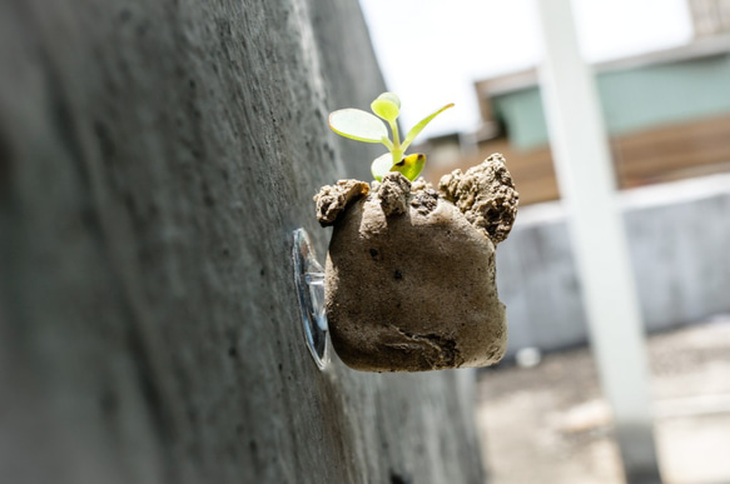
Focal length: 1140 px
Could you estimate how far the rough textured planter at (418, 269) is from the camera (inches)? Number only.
11

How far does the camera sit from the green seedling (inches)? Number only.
11

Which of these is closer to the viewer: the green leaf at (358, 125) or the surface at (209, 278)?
surface at (209, 278)

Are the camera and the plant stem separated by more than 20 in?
No

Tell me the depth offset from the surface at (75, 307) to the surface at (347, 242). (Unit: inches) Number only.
3

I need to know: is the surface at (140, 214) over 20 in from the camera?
No

